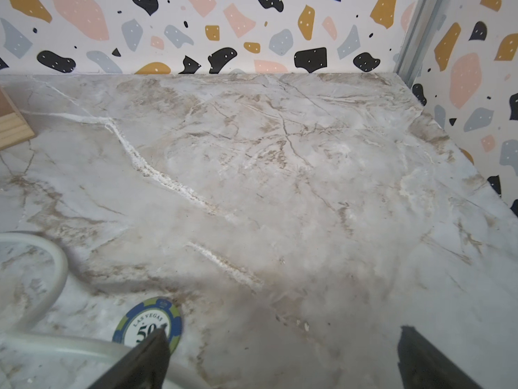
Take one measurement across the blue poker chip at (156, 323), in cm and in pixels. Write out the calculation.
True size ≈ 3.9 cm
Edge pixels: (122, 318), (181, 327)
Apparent size = √((181 − 122)² + (327 − 318)²) = 60 px
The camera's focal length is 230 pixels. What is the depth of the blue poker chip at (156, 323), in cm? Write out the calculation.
Distance = focal length × true size ÷ apparent size = 230 × 3.9 ÷ 60 = 14.9 cm
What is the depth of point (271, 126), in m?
0.282
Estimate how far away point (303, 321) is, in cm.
15.5
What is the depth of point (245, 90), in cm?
32.7
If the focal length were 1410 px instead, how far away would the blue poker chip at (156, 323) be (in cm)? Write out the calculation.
Distance = focal length × true size ÷ apparent size = 1410 × 3.9 ÷ 60 = 91.7 cm
